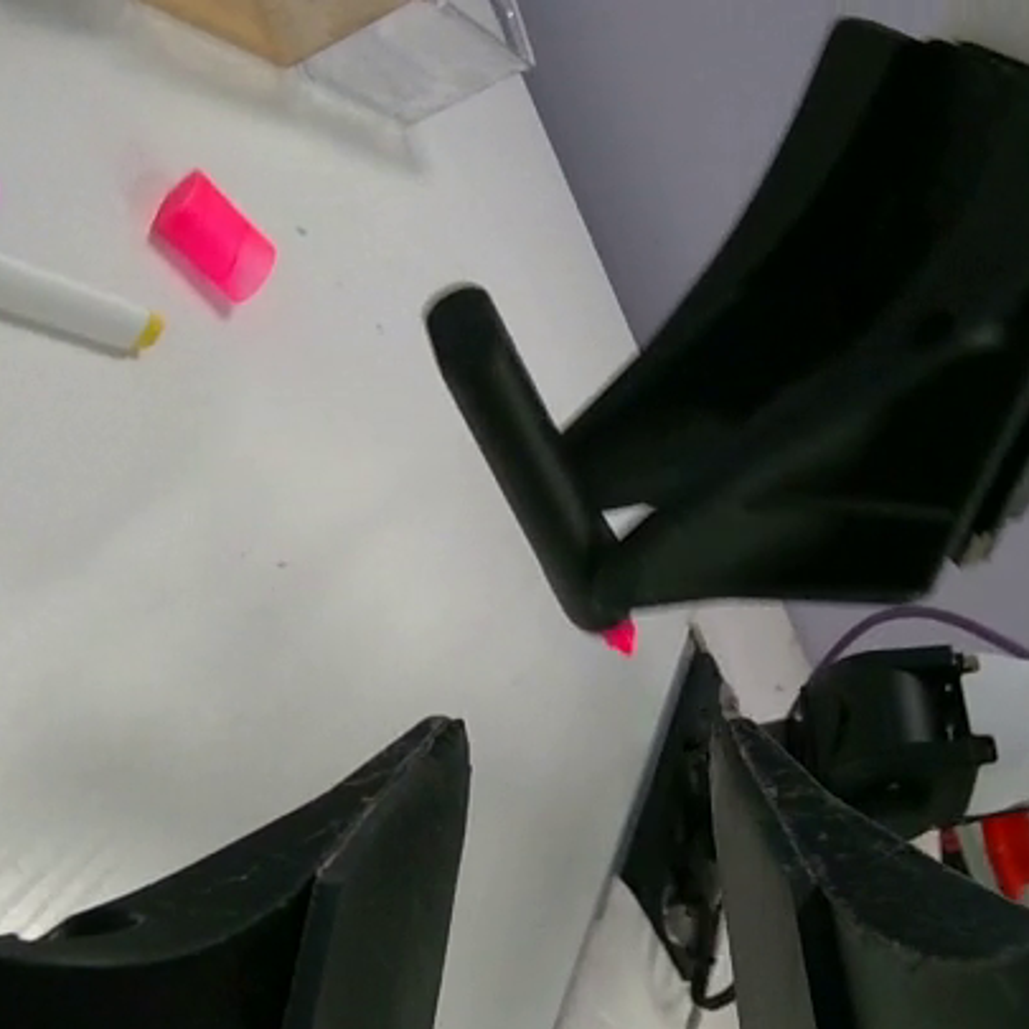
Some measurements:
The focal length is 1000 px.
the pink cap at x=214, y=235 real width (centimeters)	2.1
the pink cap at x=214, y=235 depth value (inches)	11.4
